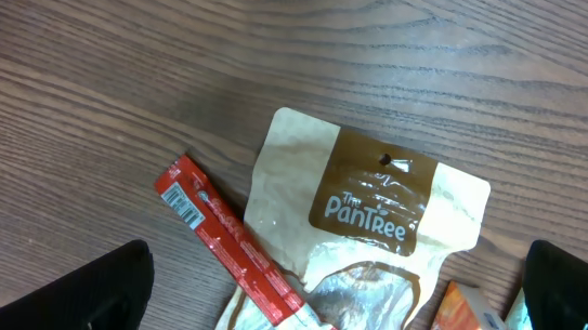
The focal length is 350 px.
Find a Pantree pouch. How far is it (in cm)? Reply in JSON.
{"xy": [361, 212], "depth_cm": 21.9}
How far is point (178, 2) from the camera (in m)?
0.22
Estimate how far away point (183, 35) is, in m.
0.22
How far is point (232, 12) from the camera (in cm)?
22.1
